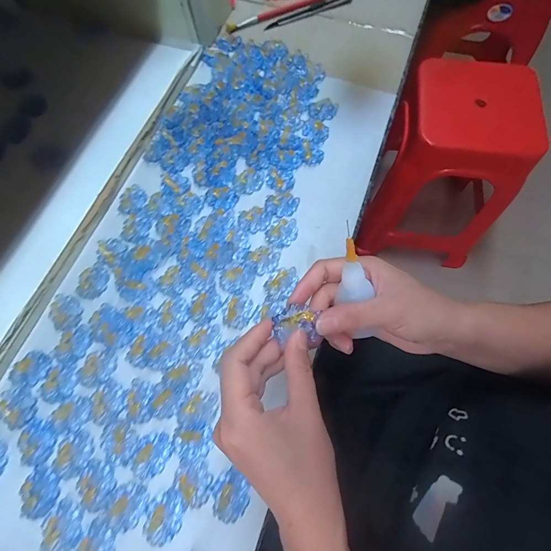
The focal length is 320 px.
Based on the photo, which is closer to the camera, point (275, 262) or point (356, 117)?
point (275, 262)

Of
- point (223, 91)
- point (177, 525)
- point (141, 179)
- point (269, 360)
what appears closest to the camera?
point (269, 360)

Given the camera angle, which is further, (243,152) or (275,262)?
(243,152)

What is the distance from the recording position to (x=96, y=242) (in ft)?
1.16

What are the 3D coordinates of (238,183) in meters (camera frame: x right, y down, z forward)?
(-0.044, -0.108, 0.376)

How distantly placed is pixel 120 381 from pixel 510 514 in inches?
12.43

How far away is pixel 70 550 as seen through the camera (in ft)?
0.85

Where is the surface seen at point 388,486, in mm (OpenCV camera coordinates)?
(113, 209, 318)

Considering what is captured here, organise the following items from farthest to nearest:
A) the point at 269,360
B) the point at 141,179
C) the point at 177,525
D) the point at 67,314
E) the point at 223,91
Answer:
the point at 223,91, the point at 141,179, the point at 67,314, the point at 177,525, the point at 269,360

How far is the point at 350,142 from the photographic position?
0.40m

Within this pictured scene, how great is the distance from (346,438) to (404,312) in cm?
20.0

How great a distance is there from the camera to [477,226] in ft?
2.82

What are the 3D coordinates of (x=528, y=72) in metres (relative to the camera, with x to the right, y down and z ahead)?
(0.606, -0.488, 0.768)

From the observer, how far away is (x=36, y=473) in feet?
0.91

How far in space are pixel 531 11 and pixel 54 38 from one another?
4.007 feet

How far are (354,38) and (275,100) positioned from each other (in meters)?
0.17

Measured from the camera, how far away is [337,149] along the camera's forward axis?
39.5cm

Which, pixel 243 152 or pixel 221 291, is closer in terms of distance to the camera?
pixel 221 291

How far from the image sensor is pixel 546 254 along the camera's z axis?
1640 millimetres

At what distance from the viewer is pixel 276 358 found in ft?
0.71

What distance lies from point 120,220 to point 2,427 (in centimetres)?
22.7

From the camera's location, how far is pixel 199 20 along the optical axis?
16.47 inches

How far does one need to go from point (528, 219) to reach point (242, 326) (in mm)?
1898
